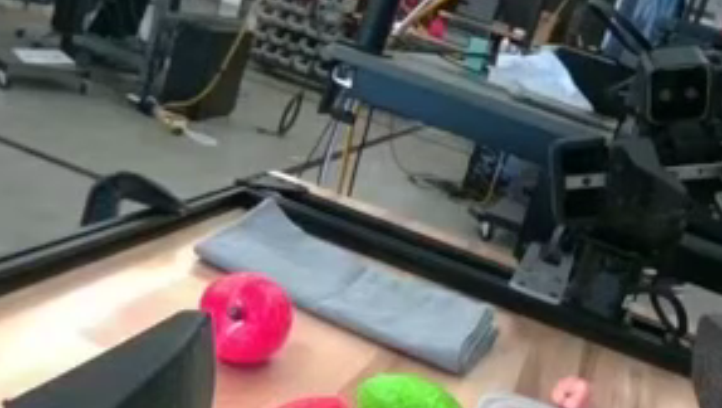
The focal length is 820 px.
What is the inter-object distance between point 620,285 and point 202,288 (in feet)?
1.06

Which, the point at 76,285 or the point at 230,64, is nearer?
the point at 76,285

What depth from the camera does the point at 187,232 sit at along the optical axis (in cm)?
56.6

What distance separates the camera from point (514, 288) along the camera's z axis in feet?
2.05

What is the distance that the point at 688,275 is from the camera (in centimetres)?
72.1

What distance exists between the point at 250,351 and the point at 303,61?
11.816 ft

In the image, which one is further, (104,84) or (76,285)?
(104,84)

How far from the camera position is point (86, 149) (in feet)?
9.34

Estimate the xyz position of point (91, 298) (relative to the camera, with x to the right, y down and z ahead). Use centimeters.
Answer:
(-14.8, 5.2, 45.1)

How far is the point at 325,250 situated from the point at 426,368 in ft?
0.46

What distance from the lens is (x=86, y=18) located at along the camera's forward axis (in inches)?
149.80

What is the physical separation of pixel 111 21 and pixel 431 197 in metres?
1.88

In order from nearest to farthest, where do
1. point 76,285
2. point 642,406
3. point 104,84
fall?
point 76,285, point 642,406, point 104,84

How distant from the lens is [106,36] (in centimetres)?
382.8

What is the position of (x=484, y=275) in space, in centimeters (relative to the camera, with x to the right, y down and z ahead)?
(9.8, 5.7, 64.3)

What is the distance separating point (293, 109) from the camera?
3805 mm

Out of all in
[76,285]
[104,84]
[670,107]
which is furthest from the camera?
[104,84]

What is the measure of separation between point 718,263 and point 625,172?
0.678ft

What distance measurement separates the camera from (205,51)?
11.692ft

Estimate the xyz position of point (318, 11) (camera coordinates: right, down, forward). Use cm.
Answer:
(-19.9, -90.5, 384.3)

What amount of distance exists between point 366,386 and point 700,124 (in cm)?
29.6

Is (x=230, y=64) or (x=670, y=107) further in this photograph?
(x=230, y=64)

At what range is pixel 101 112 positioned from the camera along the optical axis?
326.4 cm
